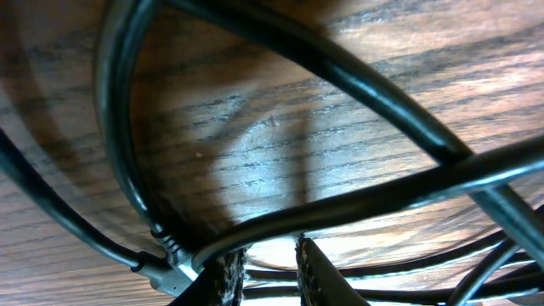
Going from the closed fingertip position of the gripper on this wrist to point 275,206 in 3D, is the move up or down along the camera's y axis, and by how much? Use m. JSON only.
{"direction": "up", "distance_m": 0.018}

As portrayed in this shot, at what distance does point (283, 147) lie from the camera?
6.1 centimetres

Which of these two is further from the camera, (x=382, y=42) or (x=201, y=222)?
(x=201, y=222)

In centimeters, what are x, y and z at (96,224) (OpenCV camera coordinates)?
(-5.0, 2.0, 7.8)

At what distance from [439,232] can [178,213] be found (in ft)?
0.318

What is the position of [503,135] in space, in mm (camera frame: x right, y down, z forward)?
(55, -4, 66)

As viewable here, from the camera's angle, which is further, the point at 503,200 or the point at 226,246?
the point at 226,246

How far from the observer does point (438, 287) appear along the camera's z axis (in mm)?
151

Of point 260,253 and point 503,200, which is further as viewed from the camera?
point 260,253

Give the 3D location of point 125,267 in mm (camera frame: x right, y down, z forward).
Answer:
(-55, 42, 102)

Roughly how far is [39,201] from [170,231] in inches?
1.19

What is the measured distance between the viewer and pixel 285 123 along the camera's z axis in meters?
0.056

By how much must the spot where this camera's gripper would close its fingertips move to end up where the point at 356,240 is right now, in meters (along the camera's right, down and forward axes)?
(0.033, -0.001, 0.009)

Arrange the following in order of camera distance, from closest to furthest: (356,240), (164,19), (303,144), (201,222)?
(164,19)
(303,144)
(201,222)
(356,240)

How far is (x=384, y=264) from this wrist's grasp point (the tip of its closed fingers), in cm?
6.6

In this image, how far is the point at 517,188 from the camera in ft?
0.282

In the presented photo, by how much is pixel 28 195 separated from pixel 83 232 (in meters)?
0.017

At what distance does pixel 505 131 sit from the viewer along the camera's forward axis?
0.065 meters

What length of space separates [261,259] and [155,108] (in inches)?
2.96

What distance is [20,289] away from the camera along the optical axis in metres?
0.109

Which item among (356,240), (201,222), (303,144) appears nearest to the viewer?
(303,144)

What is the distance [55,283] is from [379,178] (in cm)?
12.8

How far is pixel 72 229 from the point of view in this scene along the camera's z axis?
6.9 cm

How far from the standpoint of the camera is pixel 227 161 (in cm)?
6.3

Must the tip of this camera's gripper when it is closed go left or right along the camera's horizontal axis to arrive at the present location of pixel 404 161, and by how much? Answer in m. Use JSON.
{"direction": "right", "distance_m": 0.034}

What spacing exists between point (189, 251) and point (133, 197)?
0.029m

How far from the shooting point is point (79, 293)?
0.119 metres
